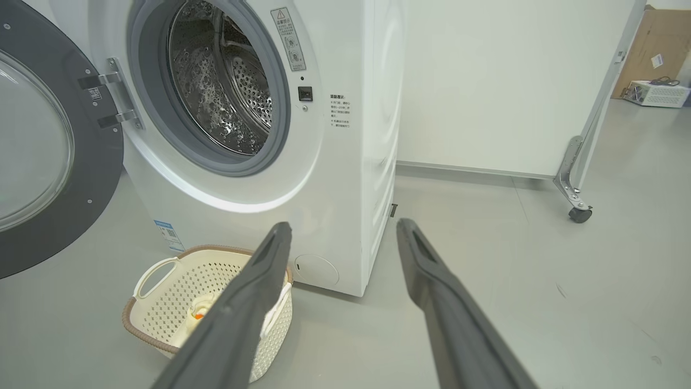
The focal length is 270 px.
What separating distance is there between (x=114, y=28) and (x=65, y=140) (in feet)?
0.700

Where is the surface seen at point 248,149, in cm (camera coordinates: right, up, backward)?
(-20.9, 9.5, -59.1)

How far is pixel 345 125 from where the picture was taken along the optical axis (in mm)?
398

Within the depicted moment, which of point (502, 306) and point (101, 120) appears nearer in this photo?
point (101, 120)

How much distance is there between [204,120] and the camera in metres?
0.622

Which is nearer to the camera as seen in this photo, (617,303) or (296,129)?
(296,129)

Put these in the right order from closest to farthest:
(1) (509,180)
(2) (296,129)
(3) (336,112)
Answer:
(3) (336,112) < (2) (296,129) < (1) (509,180)

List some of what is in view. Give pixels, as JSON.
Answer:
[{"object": "cardboard box", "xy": [667, 37]}, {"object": "white vented case", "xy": [659, 93]}]

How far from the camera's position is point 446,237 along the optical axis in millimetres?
819

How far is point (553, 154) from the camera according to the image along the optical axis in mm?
940

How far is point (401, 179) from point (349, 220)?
687 millimetres

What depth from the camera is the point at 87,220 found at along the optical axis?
50.8cm

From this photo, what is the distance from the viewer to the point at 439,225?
87.0 centimetres

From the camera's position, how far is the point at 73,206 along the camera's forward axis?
1.568 ft

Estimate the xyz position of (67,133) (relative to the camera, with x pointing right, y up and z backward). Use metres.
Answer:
(-0.477, 0.104, -0.445)

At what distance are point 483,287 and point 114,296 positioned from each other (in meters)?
0.938

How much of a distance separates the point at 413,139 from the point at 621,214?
75.1 centimetres

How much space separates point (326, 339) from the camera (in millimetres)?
563
